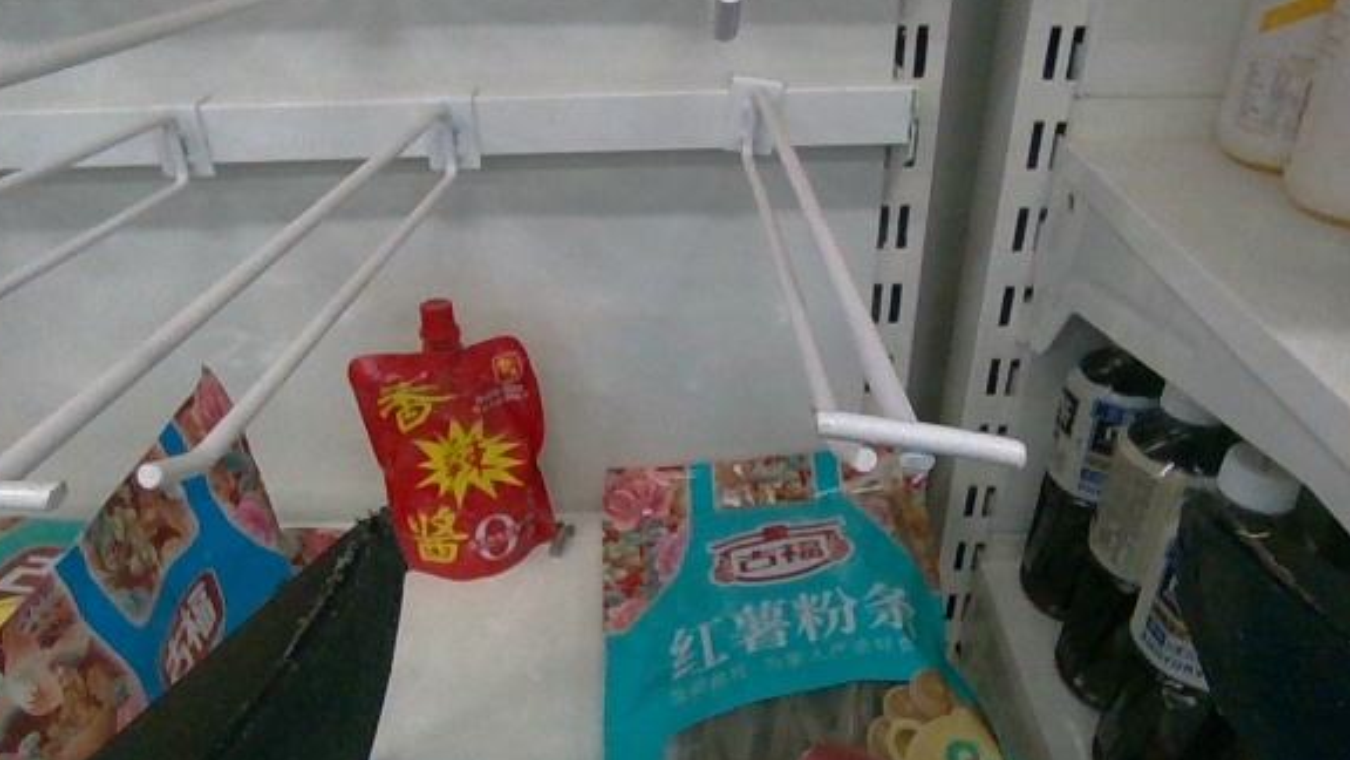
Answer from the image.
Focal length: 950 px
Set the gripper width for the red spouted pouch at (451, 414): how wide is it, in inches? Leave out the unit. 3.8
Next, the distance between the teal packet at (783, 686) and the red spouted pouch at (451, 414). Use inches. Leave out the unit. 9.1
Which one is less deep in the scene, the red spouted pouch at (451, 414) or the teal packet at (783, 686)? teal packet
